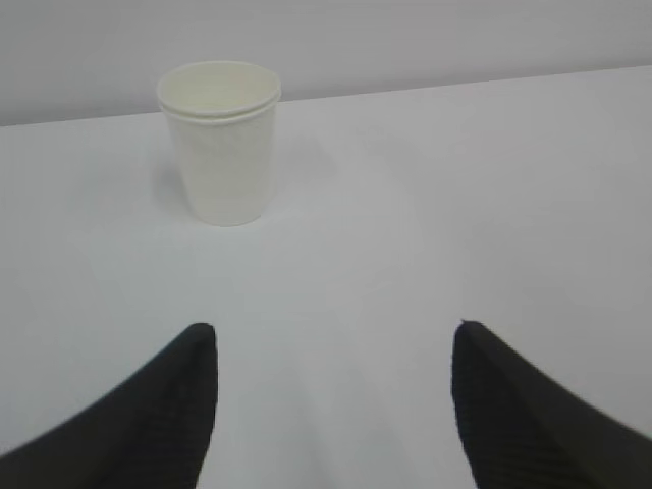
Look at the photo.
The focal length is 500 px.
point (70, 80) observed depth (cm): 44
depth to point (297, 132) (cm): 44
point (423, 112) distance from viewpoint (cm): 49
